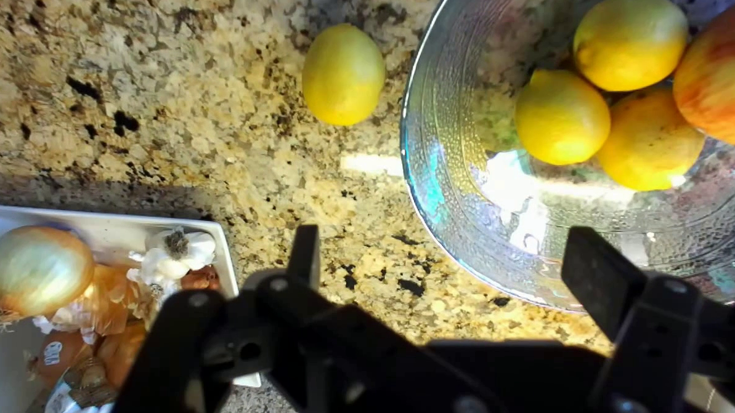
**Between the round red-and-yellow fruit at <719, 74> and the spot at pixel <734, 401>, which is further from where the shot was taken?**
the round red-and-yellow fruit at <719, 74>

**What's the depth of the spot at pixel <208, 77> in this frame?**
37 centimeters

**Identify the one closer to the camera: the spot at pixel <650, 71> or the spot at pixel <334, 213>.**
the spot at pixel <650, 71>

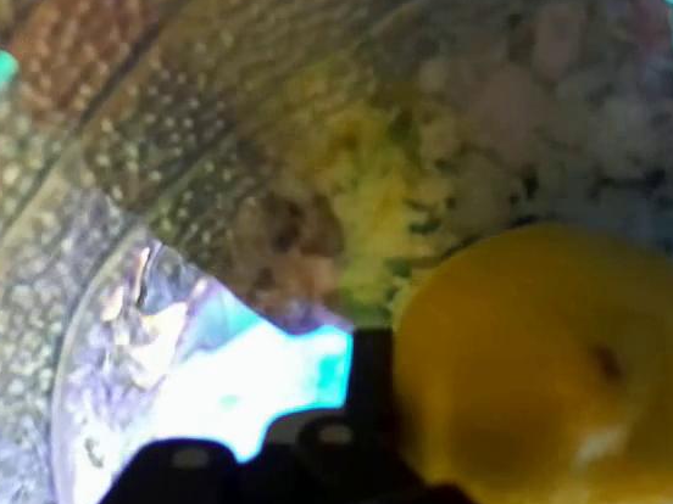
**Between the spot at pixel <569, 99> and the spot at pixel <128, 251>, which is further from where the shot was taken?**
the spot at pixel <569, 99>

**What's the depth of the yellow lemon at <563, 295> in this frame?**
14 centimeters

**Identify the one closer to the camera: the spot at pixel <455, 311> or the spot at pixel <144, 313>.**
the spot at pixel <455, 311>

